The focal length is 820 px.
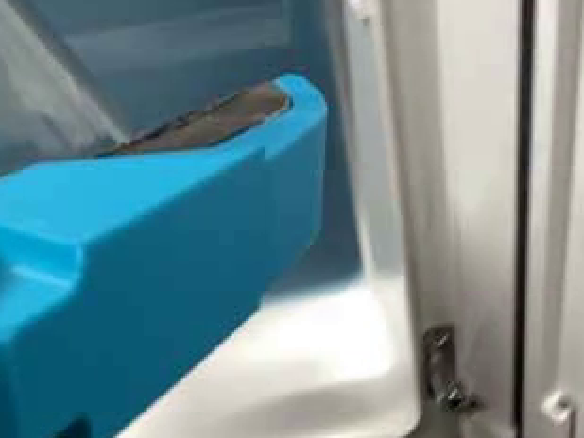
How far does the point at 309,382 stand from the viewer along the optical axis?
30.2cm

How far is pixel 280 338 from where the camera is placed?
323 mm

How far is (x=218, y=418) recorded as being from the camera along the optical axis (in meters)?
0.298

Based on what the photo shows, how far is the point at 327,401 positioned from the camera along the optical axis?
29.4 centimetres

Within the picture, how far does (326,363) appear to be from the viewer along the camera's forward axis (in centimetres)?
30.8

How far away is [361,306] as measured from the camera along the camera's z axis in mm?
329

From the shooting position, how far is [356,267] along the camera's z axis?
0.342 metres
